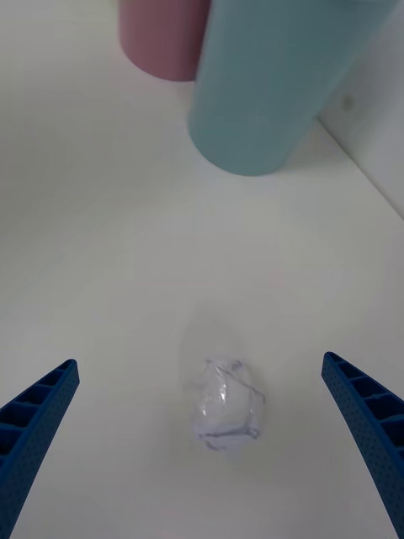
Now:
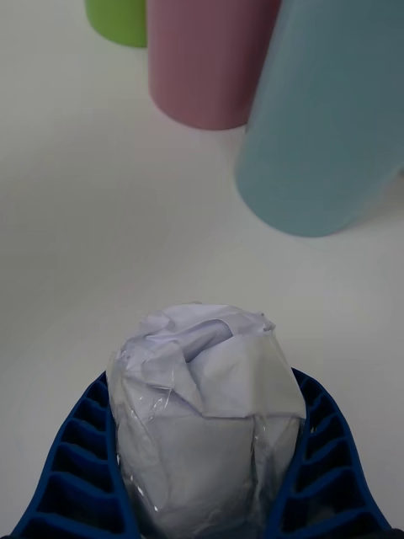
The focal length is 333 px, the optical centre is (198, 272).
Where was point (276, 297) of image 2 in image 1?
[208, 219]
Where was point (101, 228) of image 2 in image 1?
[70, 156]
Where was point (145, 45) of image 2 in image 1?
[115, 1]
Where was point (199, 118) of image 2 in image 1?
[158, 72]
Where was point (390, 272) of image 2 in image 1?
[302, 209]
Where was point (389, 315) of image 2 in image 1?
[295, 240]
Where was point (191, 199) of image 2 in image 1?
[146, 139]
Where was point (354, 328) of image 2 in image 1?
[267, 247]
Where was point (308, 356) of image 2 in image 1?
[228, 264]
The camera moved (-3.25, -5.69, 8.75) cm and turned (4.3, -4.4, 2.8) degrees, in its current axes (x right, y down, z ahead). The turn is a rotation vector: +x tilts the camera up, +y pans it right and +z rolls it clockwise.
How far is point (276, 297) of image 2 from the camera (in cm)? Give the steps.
In image 1: (208, 219)
Lens distortion: small
With the camera's turn undone = (208, 219) rotated by (-4.3, 4.4, -2.8) degrees = (232, 243)
Disparity in y = 243 - 297 = -54 px
Pixels from centre = 243 - 272 = -29 px
Depth = (focal length · move down - pixels from centre · move ahead) / disparity = (333 · (-5.69) - (-29) · 8.75) / (-54) = (-1894.77 - (-253.75)) / (-54) = -1641.02 / (-54) = 30.4 cm
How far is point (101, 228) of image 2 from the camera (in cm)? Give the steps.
In image 1: (70, 156)
Lens distortion: small
With the camera's turn undone = (70, 156) rotated by (-4.3, 4.4, -2.8) degrees = (96, 191)
Disparity in y = 191 - 228 = -37 px
Pixels from centre = 191 - 272 = -81 px
Depth = (focal length · move down - pixels from centre · move ahead) / disparity = (333 · (-5.69) - (-81) · 8.75) / (-37) = (-1894.77 - (-708.75)) / (-37) = -1186.02 / (-37) = 32.1 cm
